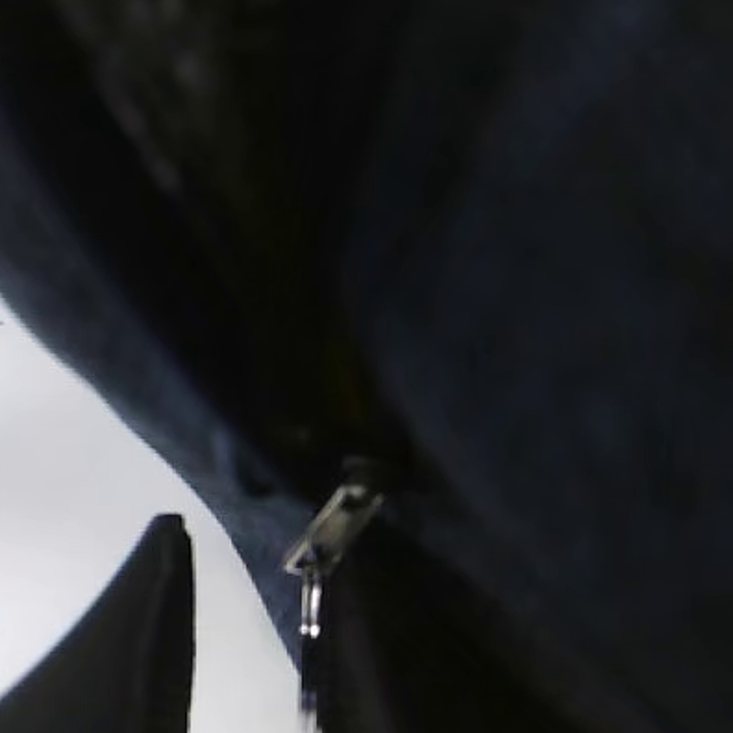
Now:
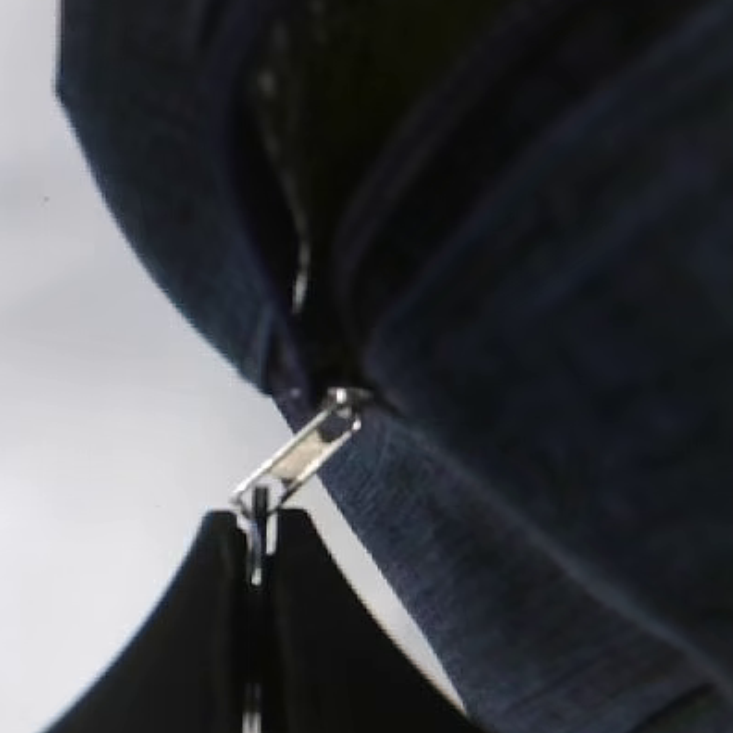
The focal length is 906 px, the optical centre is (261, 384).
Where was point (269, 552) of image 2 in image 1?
on the gripper
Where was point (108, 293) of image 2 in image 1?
[53, 420]
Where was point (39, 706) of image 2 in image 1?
out of view
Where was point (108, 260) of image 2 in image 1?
[57, 383]
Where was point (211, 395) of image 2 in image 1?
hidden
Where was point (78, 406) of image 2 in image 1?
[7, 548]
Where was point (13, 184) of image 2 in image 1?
out of view
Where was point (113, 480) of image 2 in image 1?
[38, 638]
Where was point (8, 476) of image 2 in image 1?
out of view
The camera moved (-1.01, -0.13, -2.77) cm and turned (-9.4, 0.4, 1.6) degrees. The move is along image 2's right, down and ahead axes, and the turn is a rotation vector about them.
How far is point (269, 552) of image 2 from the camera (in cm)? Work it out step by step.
In image 1: it moves with the camera, so can't triangulate
Estimated depth ≈ 10.4 cm
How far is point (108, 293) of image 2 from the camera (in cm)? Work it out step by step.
In image 1: (53, 420)
Lens distortion: small
Corrected for the turn = (53, 420) rotated by (9.4, -0.4, -1.6) degrees = (44, 277)
Disparity in x = 44 − 108 = -64 px
Pixels from centre = 44 − 261 = -217 px
Depth = (focal length × move right − pixels from centre × move ahead) / disparity = (906 × (-1.01) − (-217) × (-2.77)) / (-64) = (-915.06 − 601.09) / (-64) = -1516.15 / (-64) = 23.7 cm
